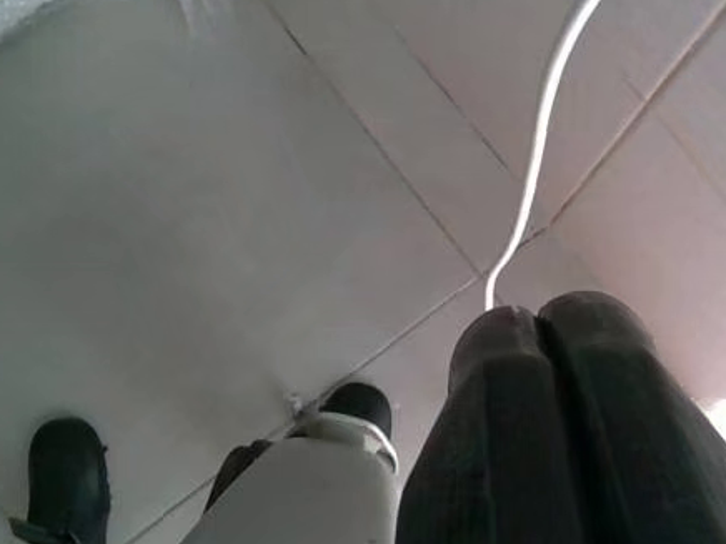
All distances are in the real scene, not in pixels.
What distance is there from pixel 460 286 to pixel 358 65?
0.251 meters

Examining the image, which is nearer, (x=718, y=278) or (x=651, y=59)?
(x=651, y=59)

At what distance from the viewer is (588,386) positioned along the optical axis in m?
0.066

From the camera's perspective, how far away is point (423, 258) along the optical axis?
26.33 inches

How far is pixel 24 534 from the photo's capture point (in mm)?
537

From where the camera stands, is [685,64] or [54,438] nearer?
[685,64]

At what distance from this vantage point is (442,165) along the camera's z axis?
0.682m

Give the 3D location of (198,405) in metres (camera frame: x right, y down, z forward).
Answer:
(-0.155, 0.127, 0.651)

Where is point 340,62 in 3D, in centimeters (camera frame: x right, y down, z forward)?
(-2.1, -21.4, 70.4)

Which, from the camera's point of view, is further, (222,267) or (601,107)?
(222,267)

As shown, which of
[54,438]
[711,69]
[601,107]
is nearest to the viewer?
[711,69]

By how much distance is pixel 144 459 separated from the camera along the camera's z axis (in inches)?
25.39

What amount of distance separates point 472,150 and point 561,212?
4.53 inches

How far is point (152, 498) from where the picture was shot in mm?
637

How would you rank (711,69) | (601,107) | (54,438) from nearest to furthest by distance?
(711,69), (601,107), (54,438)

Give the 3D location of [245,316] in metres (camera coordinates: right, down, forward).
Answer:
(-0.112, 0.044, 0.666)

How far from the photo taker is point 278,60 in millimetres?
709

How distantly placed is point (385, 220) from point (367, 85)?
141mm

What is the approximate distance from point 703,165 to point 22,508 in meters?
0.646

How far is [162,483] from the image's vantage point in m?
0.639

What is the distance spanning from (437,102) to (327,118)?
113 mm

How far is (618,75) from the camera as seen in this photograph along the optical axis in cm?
38.9

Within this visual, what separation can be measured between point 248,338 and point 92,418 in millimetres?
165
